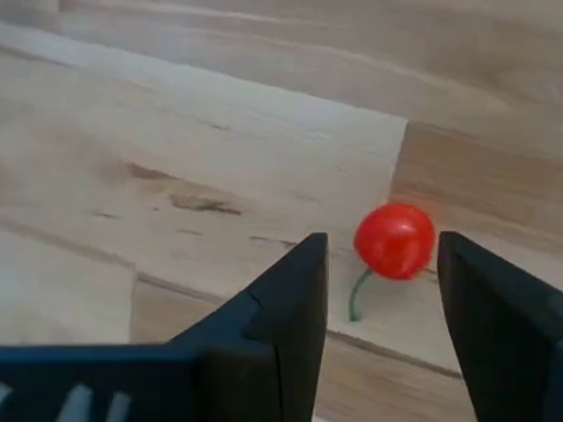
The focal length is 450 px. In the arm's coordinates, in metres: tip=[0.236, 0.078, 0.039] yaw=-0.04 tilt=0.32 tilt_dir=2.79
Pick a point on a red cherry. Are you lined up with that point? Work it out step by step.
Red cherry: at (393, 241)
Where the gripper would land: (424, 184)
Gap right in the picture ≈ -0.006 m
Gap up in the picture ≈ -0.013 m
Picture right, in the arm's axes = (cos(yaw), sin(yaw)) = (cos(-0.04), sin(-0.04)) = (0.999, -0.040)
Picture up, in the arm's axes = (-sin(yaw), cos(yaw)) = (0.040, 0.999)
Move = gap right · picture right + gap up · picture up = -0.006 · (0.999, -0.040) + (-0.013) · (0.040, 0.999) = (-0.007, -0.013) m
Target = tip + move = (0.236, 0.078) + (-0.007, -0.013) = (0.229, 0.065) m
Length of the move = √((-0.007)² + (-0.013)²) = 0.015 m
Lined up (within 0.02 m)? 0.015 < 0.02, so yes
